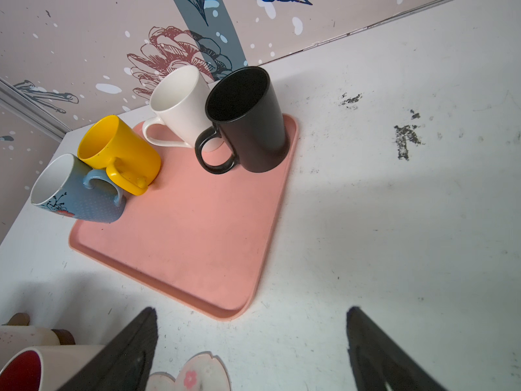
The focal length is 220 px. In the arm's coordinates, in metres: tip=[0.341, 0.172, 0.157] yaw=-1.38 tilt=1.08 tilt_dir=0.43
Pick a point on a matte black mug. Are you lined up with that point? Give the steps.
Matte black mug: at (260, 144)
Spot straight below the gripper: (311, 329)
Gap right in the picture ~ -0.024 m
Gap up in the picture ~ 0.178 m
Picture right, in the arm's axes = (cos(yaw), sin(yaw)) = (cos(-1.38), sin(-1.38)) = (0.190, -0.982)
Picture up, in the arm's axes = (-sin(yaw), cos(yaw)) = (0.982, 0.190)
Move = gap right * picture right + gap up * picture up = -0.024 * (0.190, -0.982) + 0.178 * (0.982, 0.190) = (0.170, 0.057) m
New position = tip + move = (0.341, 0.172) + (0.170, 0.057) = (0.511, 0.229) m
Length of the move = sqrt(0.170**2 + 0.057**2) = 0.179 m
Lined up (within 0.02 m)? 0.179 >= 0.02, so no
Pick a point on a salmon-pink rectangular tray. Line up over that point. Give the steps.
Salmon-pink rectangular tray: at (190, 235)
Spot straight below the gripper: (311, 329)
Gap right in the picture ~ -0.149 m
Gap up in the picture ~ 0.109 m
Picture right, in the arm's axes = (cos(yaw), sin(yaw)) = (cos(-1.38), sin(-1.38)) = (0.190, -0.982)
Picture up, in the arm's axes = (-sin(yaw), cos(yaw)) = (0.982, 0.190)
Move = gap right * picture right + gap up * picture up = -0.149 * (0.190, -0.982) + 0.109 * (0.982, 0.190) = (0.079, 0.167) m
New position = tip + move = (0.341, 0.172) + (0.079, 0.167) = (0.420, 0.339) m
Length of the move = sqrt(0.079**2 + 0.167**2) = 0.185 m
Lined up before moving (within 0.02 m)? 0.185 >= 0.02, so no
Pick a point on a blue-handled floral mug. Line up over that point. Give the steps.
Blue-handled floral mug: at (73, 190)
Spot straight below the gripper: (311, 329)
Gap right in the picture ~ -0.288 m
Gap up in the picture ~ 0.160 m
Picture right, in the arm's axes = (cos(yaw), sin(yaw)) = (cos(-1.38), sin(-1.38)) = (0.190, -0.982)
Picture up, in the arm's axes = (-sin(yaw), cos(yaw)) = (0.982, 0.190)
Move = gap right * picture right + gap up * picture up = -0.288 * (0.190, -0.982) + 0.160 * (0.982, 0.190) = (0.102, 0.313) m
New position = tip + move = (0.341, 0.172) + (0.102, 0.313) = (0.443, 0.485) m
Length of the move = sqrt(0.102**2 + 0.313**2) = 0.329 m
Lined up before moving (within 0.02 m)? 0.329 >= 0.02, so no
